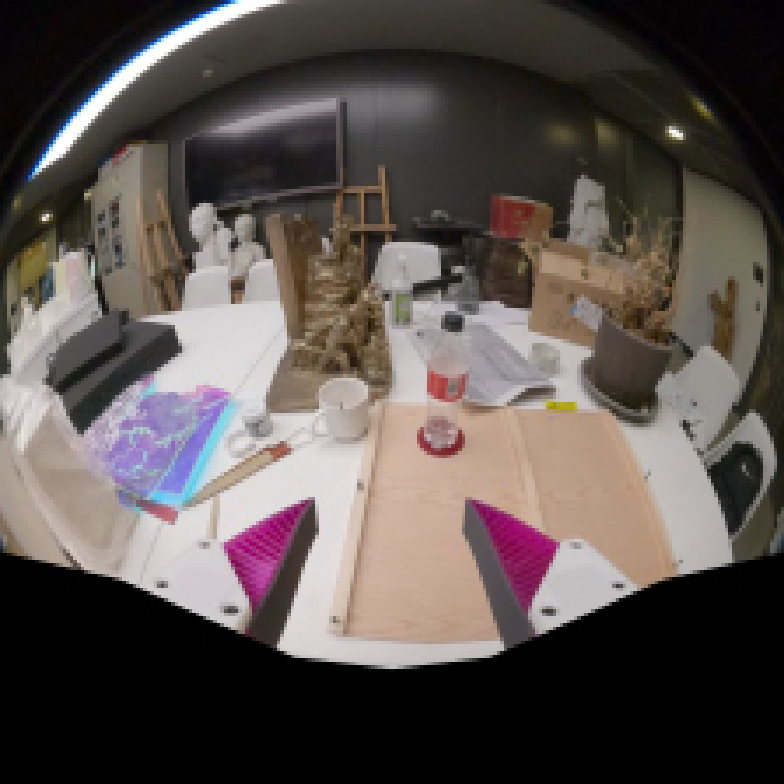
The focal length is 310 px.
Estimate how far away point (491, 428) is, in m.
0.580
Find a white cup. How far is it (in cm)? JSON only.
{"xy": [344, 414], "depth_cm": 50.0}
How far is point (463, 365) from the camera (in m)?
0.428
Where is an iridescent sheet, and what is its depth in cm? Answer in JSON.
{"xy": [152, 446], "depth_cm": 46.8}
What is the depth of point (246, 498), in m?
0.446
